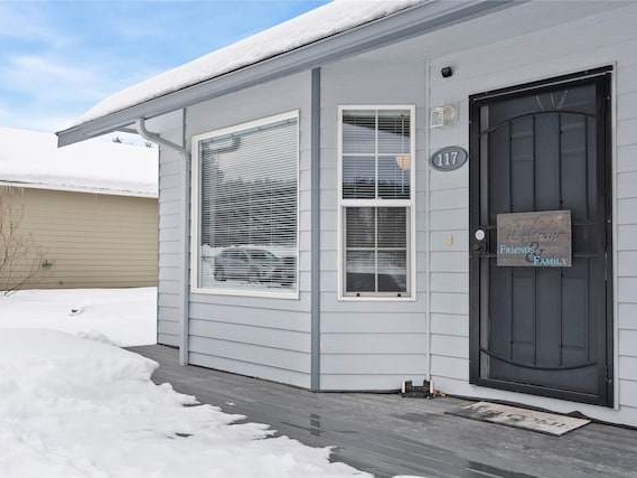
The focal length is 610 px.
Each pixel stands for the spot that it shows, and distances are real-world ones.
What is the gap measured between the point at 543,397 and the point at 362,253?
61.0 inches

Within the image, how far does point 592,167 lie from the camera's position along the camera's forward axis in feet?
12.1

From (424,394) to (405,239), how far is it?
3.63 feet

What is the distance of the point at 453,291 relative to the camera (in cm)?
428

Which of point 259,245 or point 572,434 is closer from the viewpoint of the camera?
point 572,434

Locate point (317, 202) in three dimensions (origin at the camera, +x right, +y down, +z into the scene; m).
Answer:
(-0.01, -0.27, 4.51)

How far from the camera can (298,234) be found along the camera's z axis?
15.3 feet

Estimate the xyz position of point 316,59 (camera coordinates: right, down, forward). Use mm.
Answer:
(-15, -1163, 3948)

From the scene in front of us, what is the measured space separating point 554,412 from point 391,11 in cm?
259

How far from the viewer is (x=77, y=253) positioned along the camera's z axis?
475 inches

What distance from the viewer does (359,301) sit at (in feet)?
14.5

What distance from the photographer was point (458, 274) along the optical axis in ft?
14.0

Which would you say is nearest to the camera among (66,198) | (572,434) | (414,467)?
(414,467)

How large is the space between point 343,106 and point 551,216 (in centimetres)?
166

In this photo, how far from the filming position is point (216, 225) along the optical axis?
18.0 feet

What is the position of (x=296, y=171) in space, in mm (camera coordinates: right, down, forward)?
(-174, -522, 4724)

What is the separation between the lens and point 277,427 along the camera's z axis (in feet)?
11.5

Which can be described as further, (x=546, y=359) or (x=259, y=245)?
(x=259, y=245)

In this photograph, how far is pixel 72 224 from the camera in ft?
39.5

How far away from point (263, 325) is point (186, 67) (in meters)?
2.46

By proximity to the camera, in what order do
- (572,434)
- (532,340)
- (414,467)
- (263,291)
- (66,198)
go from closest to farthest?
(414,467) → (572,434) → (532,340) → (263,291) → (66,198)

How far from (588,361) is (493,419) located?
679mm

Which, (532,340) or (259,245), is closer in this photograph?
(532,340)
